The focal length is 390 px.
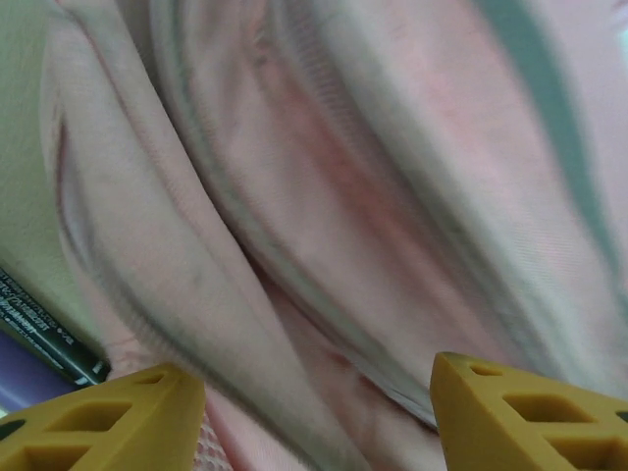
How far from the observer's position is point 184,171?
0.326 feet

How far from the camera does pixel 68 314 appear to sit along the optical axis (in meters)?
0.12

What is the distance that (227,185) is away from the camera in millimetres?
113

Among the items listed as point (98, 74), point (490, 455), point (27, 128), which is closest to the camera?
point (490, 455)

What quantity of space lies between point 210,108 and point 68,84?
0.114ft

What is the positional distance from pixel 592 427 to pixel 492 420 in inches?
0.56

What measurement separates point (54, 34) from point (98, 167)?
35 mm

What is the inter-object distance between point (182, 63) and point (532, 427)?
0.12 m

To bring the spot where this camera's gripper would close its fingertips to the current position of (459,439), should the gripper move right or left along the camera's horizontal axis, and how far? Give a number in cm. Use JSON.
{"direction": "right", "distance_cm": 2.9}

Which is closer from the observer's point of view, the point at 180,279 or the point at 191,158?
the point at 180,279

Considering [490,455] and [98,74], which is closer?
[490,455]

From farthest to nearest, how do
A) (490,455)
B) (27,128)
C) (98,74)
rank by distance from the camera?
(27,128), (98,74), (490,455)

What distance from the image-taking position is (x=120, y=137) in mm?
89

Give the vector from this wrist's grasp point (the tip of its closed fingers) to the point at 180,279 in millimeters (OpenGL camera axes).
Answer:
(-31, 25, 8)

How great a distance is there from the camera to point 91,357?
0.12 meters

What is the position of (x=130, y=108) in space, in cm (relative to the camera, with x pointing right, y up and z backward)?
(-4.5, 3.1, -9.5)

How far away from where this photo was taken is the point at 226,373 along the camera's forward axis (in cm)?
8.7

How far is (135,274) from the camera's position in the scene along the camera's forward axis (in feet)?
0.27

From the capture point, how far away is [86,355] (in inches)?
4.89

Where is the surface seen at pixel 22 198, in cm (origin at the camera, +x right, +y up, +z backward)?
(-8.8, 1.1, -11.6)

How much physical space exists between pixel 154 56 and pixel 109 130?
0.107 feet

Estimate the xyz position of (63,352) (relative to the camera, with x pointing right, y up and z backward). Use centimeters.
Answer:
(-7.7, -3.7, -11.9)

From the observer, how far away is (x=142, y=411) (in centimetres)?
6.7

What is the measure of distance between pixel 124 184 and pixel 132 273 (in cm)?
2.0

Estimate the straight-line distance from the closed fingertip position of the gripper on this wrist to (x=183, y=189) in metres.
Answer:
0.06

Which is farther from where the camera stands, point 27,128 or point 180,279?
point 27,128
